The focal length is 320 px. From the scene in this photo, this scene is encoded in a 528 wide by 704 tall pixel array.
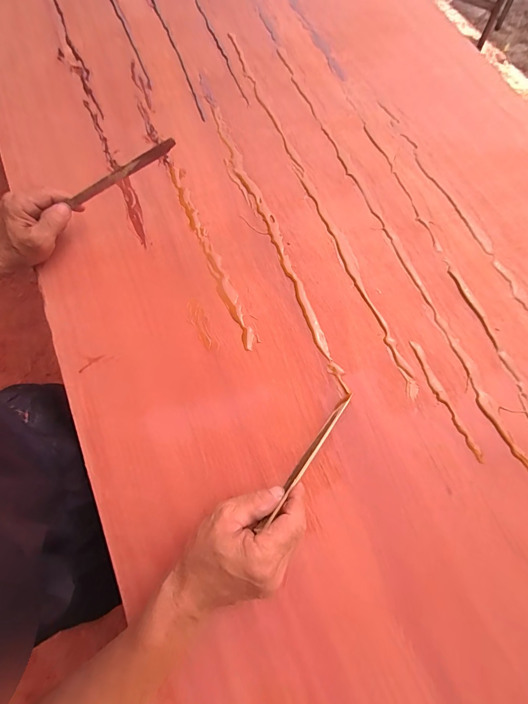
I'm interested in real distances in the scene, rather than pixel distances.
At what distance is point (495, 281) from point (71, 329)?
21.95 inches

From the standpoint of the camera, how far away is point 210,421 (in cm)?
38.0

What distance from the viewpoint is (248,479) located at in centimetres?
36.2

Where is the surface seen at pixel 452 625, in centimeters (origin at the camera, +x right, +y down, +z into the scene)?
(18.5, 26.9, 31.3)

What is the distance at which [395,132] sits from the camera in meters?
0.49

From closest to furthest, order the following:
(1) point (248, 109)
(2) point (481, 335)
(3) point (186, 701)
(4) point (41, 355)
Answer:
(3) point (186, 701) → (2) point (481, 335) → (1) point (248, 109) → (4) point (41, 355)

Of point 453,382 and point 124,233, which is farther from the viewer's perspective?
point 124,233

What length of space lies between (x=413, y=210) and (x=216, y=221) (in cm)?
27.6

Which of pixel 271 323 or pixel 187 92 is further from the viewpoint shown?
pixel 187 92

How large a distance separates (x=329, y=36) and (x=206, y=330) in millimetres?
562

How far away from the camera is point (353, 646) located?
12.17 inches

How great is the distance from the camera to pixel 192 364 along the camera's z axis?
1.302 ft

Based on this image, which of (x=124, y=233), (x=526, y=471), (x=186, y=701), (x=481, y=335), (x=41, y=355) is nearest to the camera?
(x=186, y=701)

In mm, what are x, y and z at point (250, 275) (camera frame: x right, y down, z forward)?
(-18, -103, 428)

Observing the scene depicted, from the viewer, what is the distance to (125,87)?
0.52 metres

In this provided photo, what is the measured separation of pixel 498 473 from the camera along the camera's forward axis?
1.159 ft

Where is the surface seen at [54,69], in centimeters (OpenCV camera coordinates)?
(-35.6, -47.9, 54.1)

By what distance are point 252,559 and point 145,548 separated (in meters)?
0.15

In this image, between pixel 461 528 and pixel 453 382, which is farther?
pixel 453 382

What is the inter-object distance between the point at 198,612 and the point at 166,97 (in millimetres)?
680

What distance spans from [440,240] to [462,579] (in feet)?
1.31

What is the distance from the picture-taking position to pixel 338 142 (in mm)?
483

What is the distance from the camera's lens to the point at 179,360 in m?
0.40
